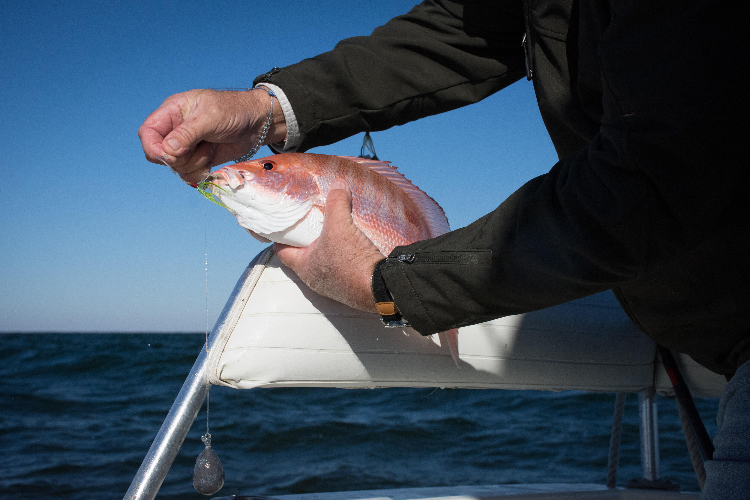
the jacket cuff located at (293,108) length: 0.127 m.
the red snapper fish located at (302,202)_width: 0.133 m.
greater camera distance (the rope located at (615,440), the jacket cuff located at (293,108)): The rope.
